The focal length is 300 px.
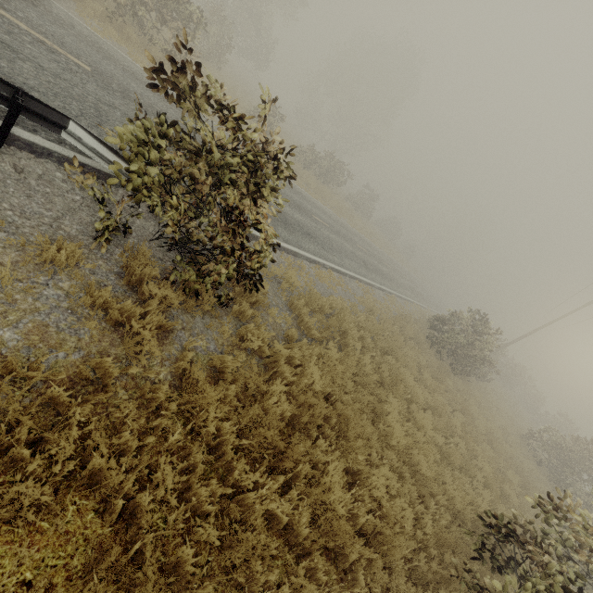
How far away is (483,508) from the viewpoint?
721 centimetres

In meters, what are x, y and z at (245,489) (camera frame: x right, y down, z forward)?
(-0.60, 2.24, 3.44)

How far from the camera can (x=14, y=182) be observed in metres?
3.79

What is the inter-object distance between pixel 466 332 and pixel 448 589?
14.1 meters

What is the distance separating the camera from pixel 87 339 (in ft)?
10.7

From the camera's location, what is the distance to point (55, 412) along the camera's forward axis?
2736 mm

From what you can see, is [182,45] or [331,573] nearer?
[182,45]

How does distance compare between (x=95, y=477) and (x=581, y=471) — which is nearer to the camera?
(x=95, y=477)

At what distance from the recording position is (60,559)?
7.40 feet

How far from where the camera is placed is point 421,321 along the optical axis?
18703 millimetres

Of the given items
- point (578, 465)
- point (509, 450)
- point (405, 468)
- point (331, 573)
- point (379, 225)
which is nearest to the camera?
point (331, 573)

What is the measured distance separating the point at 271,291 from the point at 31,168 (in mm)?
4588

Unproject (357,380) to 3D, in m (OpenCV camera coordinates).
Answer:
(1.60, 2.21, 7.80)

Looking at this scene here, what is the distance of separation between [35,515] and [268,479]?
222 cm

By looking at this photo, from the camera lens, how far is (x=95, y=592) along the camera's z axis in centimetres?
228

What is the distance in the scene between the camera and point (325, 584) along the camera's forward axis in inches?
145

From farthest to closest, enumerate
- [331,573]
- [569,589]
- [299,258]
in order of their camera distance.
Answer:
[299,258]
[569,589]
[331,573]

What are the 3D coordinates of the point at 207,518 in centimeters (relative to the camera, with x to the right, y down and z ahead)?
(-96, 238, 318)

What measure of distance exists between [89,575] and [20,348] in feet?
6.45

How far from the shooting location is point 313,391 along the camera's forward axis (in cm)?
560

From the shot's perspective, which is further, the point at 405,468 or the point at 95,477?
the point at 405,468
